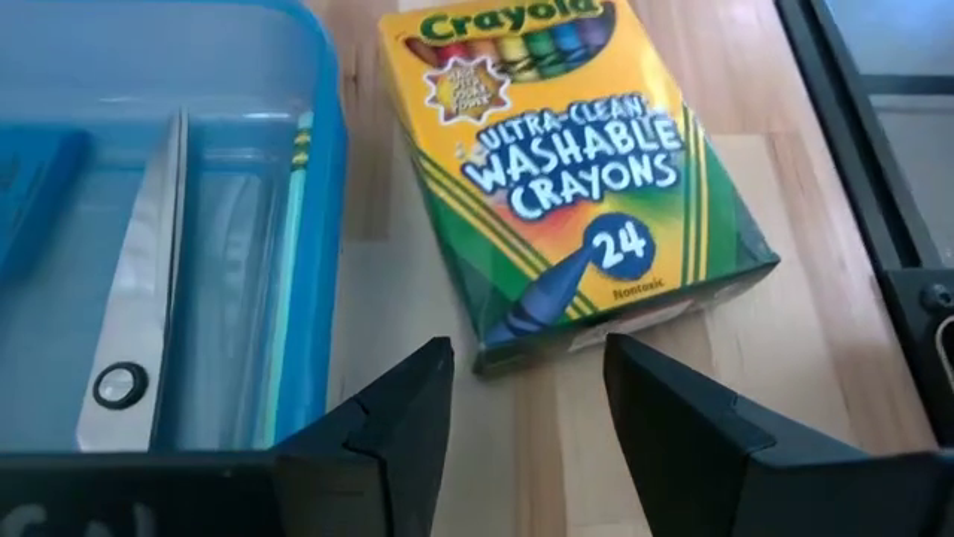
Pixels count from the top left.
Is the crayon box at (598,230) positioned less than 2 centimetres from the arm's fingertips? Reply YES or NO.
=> NO.
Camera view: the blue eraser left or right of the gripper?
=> Left.
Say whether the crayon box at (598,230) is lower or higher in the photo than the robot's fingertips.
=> Higher.
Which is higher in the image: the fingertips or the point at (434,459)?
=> The fingertips.
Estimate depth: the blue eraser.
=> Around 12.6 centimetres.
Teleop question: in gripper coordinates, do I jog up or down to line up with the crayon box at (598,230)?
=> Up.
